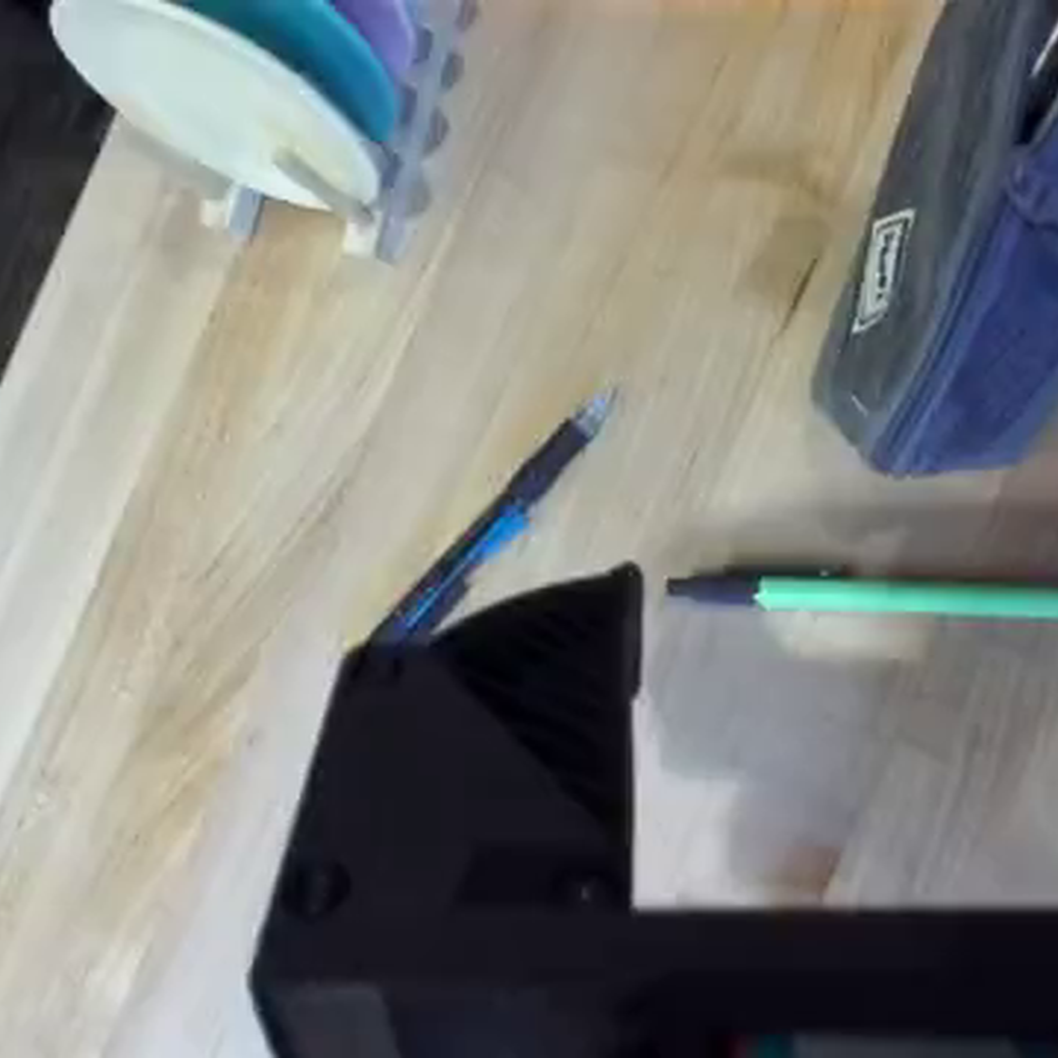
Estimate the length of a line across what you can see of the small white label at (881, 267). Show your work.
True size: about 3.7 cm
Opposite edges: (866, 330), (895, 213)
Size in pixels = sqrt((895 - 866)^2 + (330 - 213)^2) = 121 px
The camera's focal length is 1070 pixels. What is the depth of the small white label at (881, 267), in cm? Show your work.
Depth = focal length * true size / size in pixels = 1070 * 3.7 / 121 = 32.7 cm
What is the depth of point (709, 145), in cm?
39.8
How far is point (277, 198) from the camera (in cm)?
44.3
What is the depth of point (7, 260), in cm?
158.8
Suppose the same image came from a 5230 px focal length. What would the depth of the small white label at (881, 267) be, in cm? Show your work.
Depth = focal length * true size / size in pixels = 5230 * 3.7 / 121 = 159.9 cm
